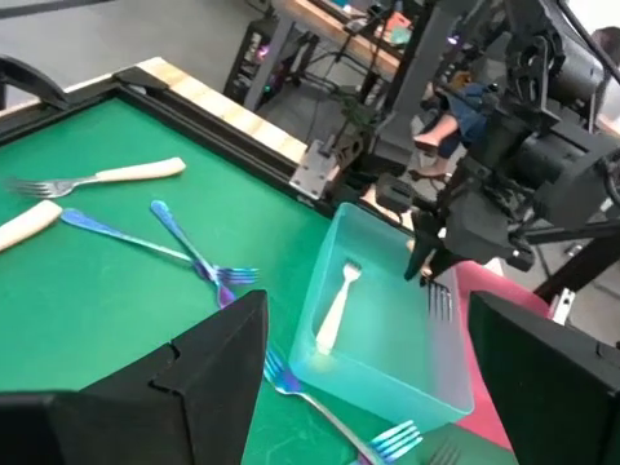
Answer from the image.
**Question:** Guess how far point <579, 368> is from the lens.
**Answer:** roughly 6.4 centimetres

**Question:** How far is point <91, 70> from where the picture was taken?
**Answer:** roughly 212.0 centimetres

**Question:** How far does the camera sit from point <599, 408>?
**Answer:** roughly 5.9 centimetres

